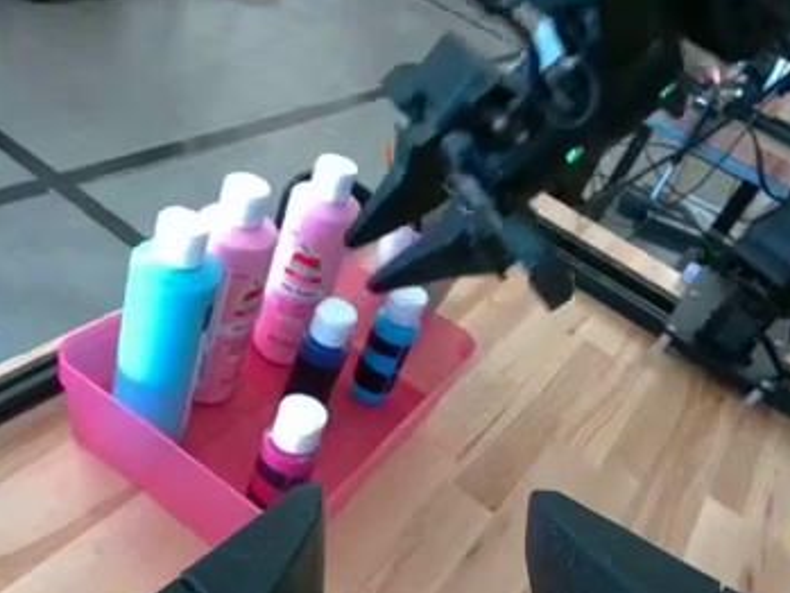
1. How far forward is the blue bottle at pixel x=173, y=277, measured from the fingertips along where the gripper points?
Options: 7.4 inches | 26.8 inches | 17.5 inches | 11.4 inches
11.4 inches
2. How far forward is the bright pink tray at pixel x=193, y=471, measured from the fingertips along where the gripper points?
Options: 19.4 inches | 10.7 inches
10.7 inches
3. Where does the blue bottle at pixel x=173, y=277 sit, left or right, with respect to the gripper?
Options: right | left
left
